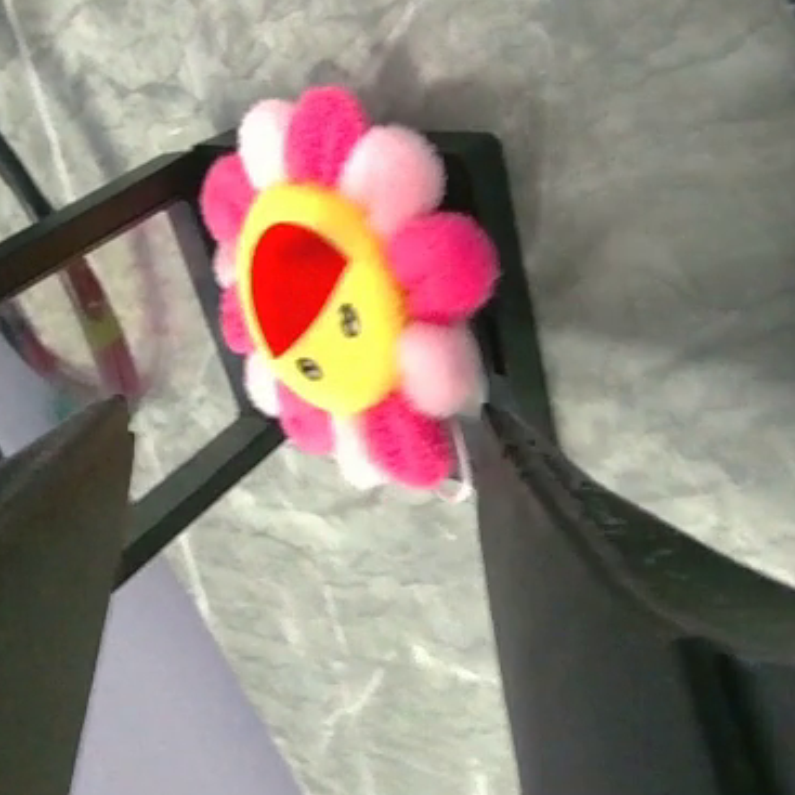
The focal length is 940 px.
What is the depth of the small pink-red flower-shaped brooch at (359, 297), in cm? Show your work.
Physical size ≈ 6.7 cm
Opposite edges: (323, 87), (392, 481)
Size in the image = √((392 − 323)² + (481 − 87)²) = 400 px
Distance = focal length × physical size ÷ size in the image = 940 × 6.7 ÷ 400 = 15.7 cm
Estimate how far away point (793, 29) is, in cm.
11.0
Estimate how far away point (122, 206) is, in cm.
17.7
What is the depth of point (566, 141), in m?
0.141
